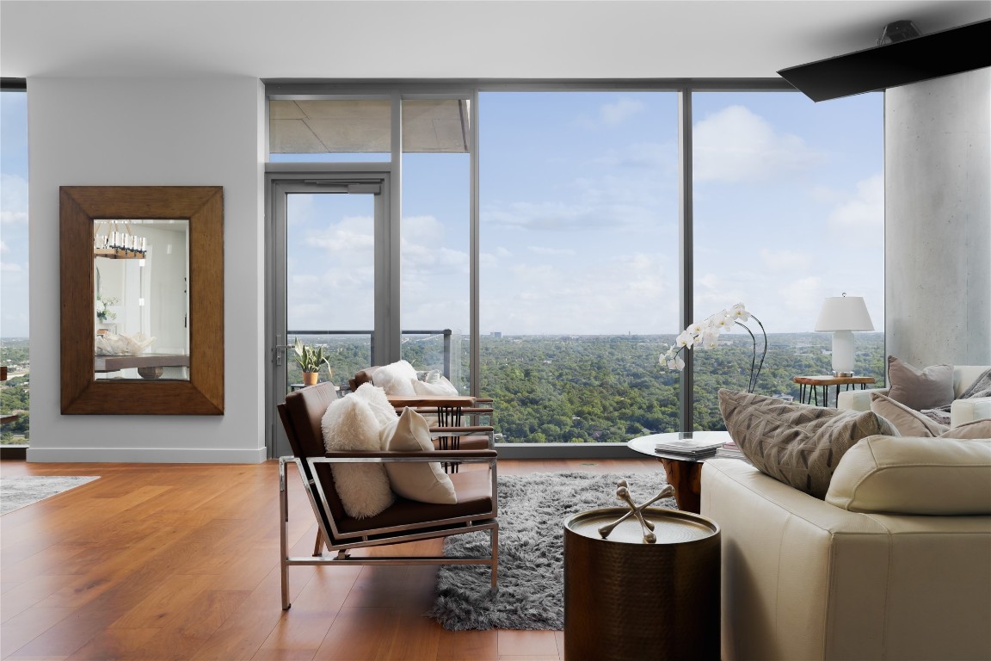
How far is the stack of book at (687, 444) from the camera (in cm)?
324.0
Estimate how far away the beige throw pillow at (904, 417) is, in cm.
177.8
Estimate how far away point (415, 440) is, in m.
2.490
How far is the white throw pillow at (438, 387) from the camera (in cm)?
443.4
